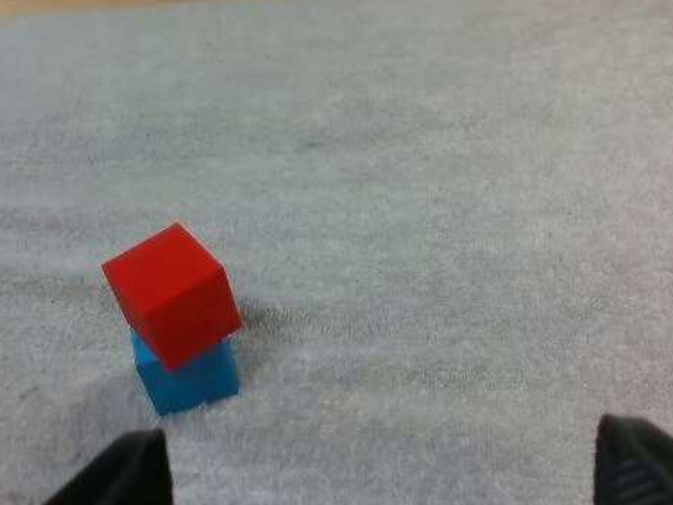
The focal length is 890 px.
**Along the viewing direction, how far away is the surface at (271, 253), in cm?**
48.2cm

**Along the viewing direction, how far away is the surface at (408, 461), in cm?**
37.6cm

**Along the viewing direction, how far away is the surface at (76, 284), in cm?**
48.2cm

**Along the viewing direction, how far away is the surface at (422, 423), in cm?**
39.0cm

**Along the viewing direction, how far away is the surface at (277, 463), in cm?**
38.6cm

